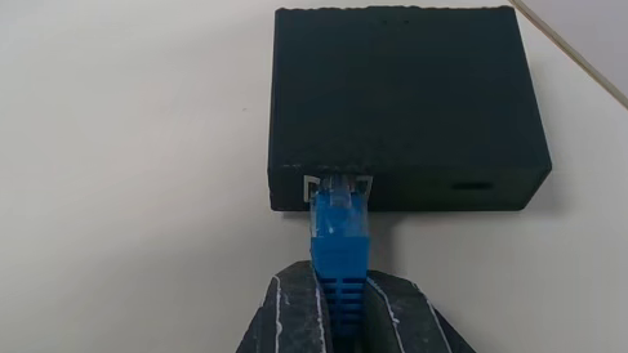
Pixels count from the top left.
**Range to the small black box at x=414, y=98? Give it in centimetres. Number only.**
10.1

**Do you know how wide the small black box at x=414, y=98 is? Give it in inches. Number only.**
2.1

